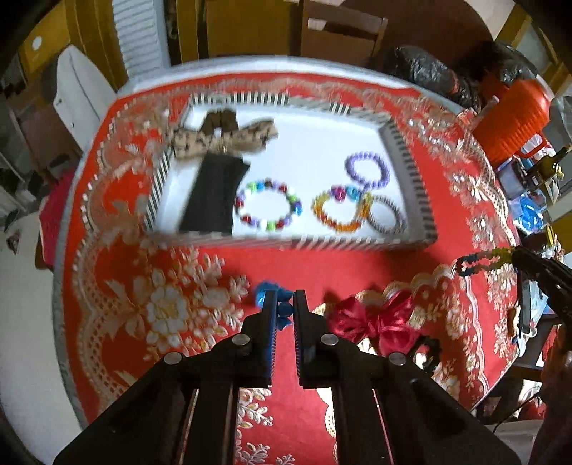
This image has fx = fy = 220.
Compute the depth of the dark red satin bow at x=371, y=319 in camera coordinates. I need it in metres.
The camera is 0.195 metres from the dark red satin bow at x=371, y=319.

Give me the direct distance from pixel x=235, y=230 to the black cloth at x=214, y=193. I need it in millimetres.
45 millimetres or so.

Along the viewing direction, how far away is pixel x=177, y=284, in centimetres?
20.0 centimetres or so.

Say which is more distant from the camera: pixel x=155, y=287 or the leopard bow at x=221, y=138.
It would be the leopard bow at x=221, y=138.

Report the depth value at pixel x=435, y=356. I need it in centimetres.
It's roughly 19.8 centimetres from the lens.

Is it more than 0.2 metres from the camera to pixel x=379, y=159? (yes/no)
yes

